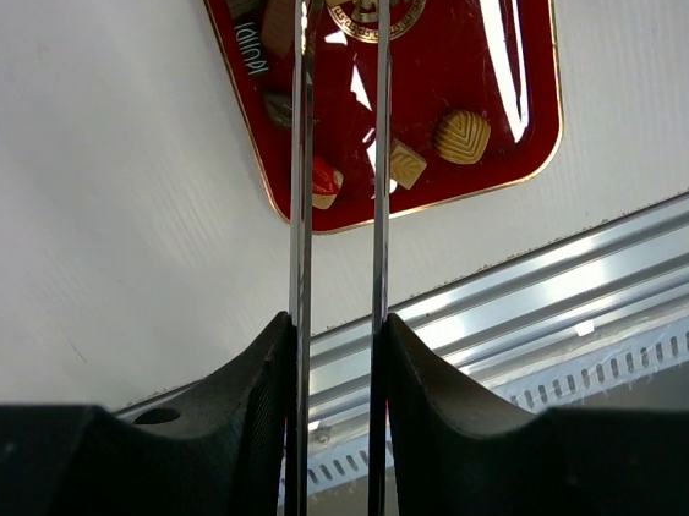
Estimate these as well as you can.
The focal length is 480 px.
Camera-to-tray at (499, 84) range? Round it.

around 0.27 metres

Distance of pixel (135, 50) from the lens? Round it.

around 0.26 metres

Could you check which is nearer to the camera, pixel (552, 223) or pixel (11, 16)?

pixel (11, 16)

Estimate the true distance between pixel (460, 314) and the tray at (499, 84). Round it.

around 0.15 metres

